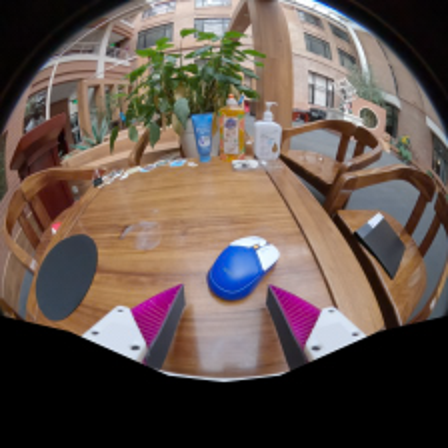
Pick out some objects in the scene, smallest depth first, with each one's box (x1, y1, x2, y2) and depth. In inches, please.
1. blue and white computer mouse: [208, 236, 280, 300], 7.7 in
2. orange liquid bottle: [218, 94, 246, 162], 17.6 in
3. blue squeeze tube: [192, 112, 212, 162], 18.3 in
4. white pump bottle: [254, 102, 282, 160], 18.9 in
5. wooden chair: [280, 120, 382, 196], 33.9 in

